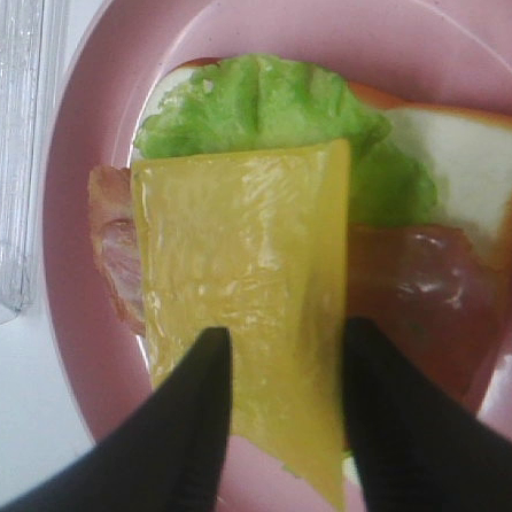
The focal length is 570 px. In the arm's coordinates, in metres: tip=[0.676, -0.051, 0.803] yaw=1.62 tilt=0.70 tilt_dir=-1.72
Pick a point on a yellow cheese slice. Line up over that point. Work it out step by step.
Yellow cheese slice: at (242, 230)
Spot straight below the gripper: (291, 356)
Error right in the image ≈ -0.017 m
Error up in the image ≈ 0.024 m
Image right, in the arm's axes = (cos(yaw), sin(yaw)) = (cos(1.62), sin(1.62)) = (-0.049, 0.999)
Image up, in the arm's axes = (-sin(yaw), cos(yaw)) = (-0.999, -0.049)
Move = error right * image right + error up * image up = -0.017 * (-0.049, 0.999) + 0.024 * (-0.999, -0.049) = (-0.023, -0.018) m
New position = tip + move = (0.676, -0.051) + (-0.023, -0.018) = (0.653, -0.069) m
Length of the move = sqrt((-0.023)^2 + (-0.018)^2) = 0.029 m
Lined up already (within 0.02 m)? 0.029 >= 0.02, so no
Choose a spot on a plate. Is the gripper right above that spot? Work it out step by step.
Plate: at (451, 32)
Spot straight below the gripper: (291, 356)
Error right in the image ≈ 0.010 m
Error up in the image ≈ 0.069 m
Image right, in the arm's axes = (cos(yaw), sin(yaw)) = (cos(1.62), sin(1.62)) = (-0.049, 0.999)
Image up, in the arm's axes = (-sin(yaw), cos(yaw)) = (-0.999, -0.049)
Move = error right * image right + error up * image up = 0.010 * (-0.049, 0.999) + 0.069 * (-0.999, -0.049) = (-0.069, 0.007) m
New position = tip + move = (0.676, -0.051) + (-0.069, 0.007) = (0.607, -0.044) m
Length of the move = sqrt((-0.069)^2 + 0.007^2) = 0.069 m
Lined up (within 0.02 m)? 0.069 >= 0.02, so no
